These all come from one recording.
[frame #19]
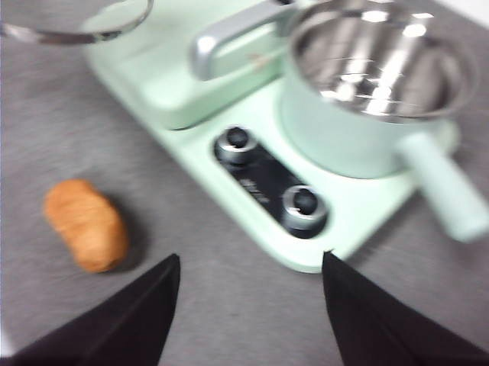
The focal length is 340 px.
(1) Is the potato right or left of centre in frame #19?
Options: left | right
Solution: left
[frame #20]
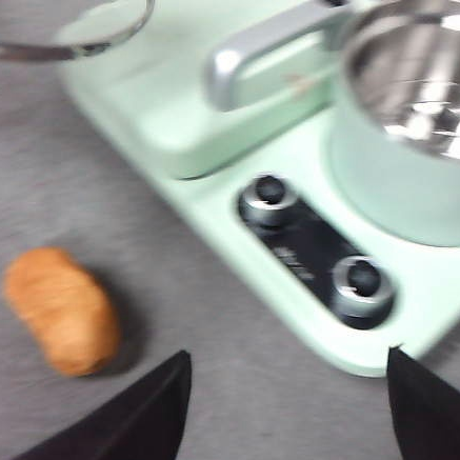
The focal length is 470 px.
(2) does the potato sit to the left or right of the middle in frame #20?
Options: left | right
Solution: left
